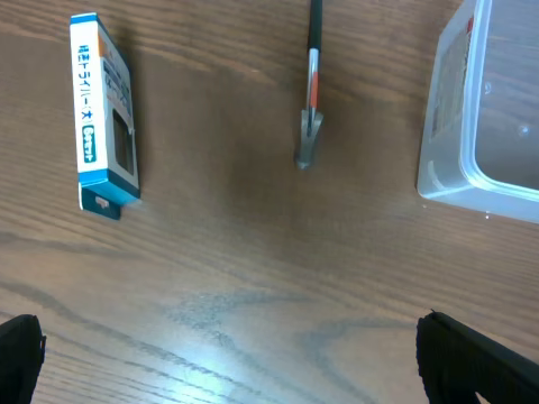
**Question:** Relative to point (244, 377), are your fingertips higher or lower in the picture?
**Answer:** Higher

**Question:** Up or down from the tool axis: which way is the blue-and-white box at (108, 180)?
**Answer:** Down

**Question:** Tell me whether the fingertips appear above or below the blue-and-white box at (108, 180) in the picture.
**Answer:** Below

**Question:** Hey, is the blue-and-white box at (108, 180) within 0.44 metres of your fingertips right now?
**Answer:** Yes

